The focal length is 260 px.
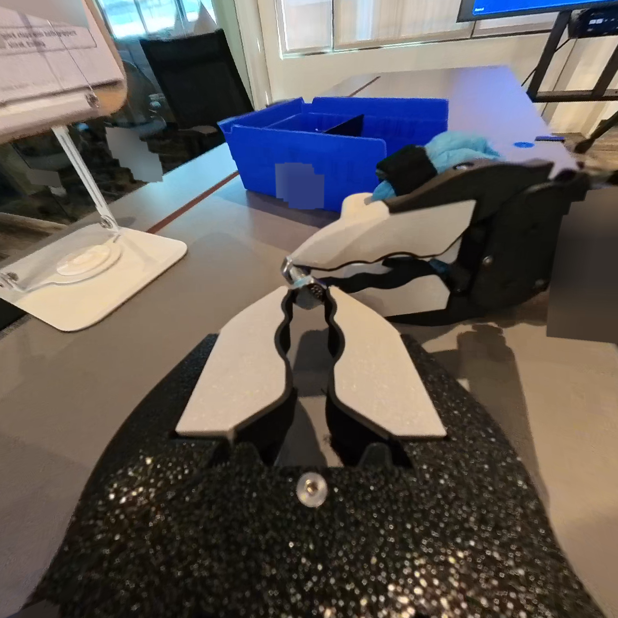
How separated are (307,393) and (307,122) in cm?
54.4

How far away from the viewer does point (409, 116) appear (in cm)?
41.5

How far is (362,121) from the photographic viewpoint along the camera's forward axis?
17.93 inches

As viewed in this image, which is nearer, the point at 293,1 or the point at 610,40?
the point at 610,40

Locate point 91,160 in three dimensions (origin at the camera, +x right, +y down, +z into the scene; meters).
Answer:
(-2.100, -1.440, 2.507)

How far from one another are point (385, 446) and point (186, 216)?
1.509 feet

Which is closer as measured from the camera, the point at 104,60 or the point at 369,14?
the point at 104,60

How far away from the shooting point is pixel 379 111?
1.438ft

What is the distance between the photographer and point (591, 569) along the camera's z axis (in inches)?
4.85

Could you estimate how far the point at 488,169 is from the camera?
0.11m

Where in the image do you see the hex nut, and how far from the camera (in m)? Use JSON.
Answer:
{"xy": [309, 299], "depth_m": 0.138}

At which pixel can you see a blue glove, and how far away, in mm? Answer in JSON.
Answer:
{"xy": [458, 150], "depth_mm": 149}

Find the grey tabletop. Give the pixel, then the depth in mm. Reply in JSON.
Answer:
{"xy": [83, 384], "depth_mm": 220}

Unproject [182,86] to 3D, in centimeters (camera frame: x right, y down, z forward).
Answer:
(-61.1, -107.8, 125.6)

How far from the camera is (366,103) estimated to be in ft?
1.45

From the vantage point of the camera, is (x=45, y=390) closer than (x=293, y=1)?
Yes

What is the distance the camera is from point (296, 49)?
3.36 metres

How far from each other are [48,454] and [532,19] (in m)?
4.29

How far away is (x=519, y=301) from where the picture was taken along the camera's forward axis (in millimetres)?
158

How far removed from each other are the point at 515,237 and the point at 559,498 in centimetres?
14.4
